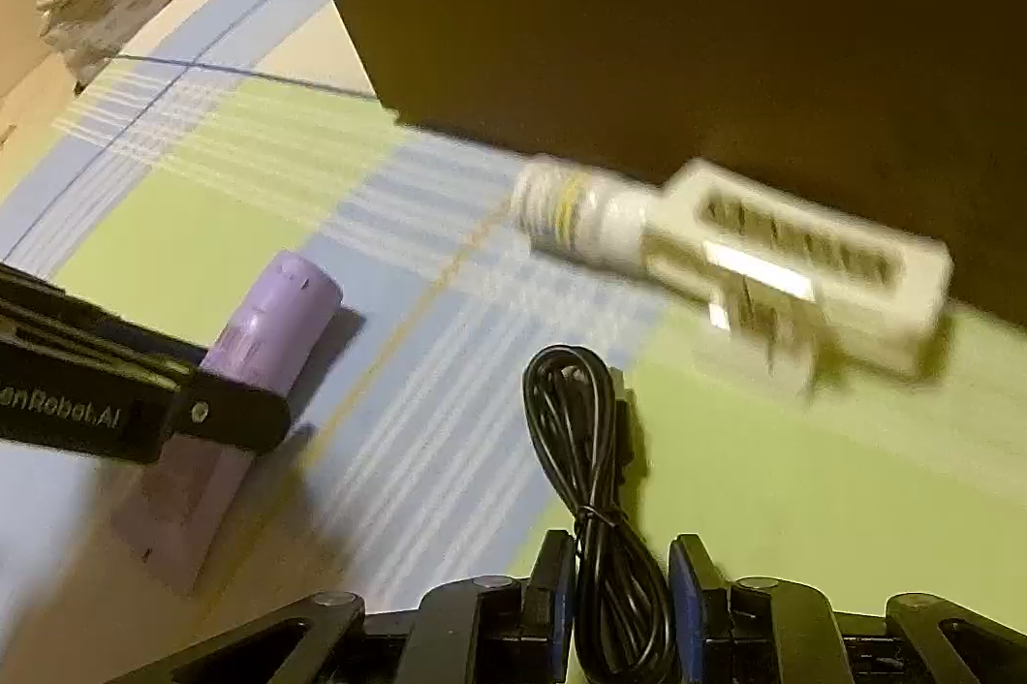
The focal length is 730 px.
Q1. How far is the purple bottle at (x=173, y=513) from where the picture was taken? Reply in plain English.
A1. From the lens, the purple bottle at (x=173, y=513) is about 0.184 m away.

Q2. How wide is the small bottle at (x=576, y=212), for grasping purposes? Reply in plain English.
A2. Side to side, the width of the small bottle at (x=576, y=212) is about 0.029 m.

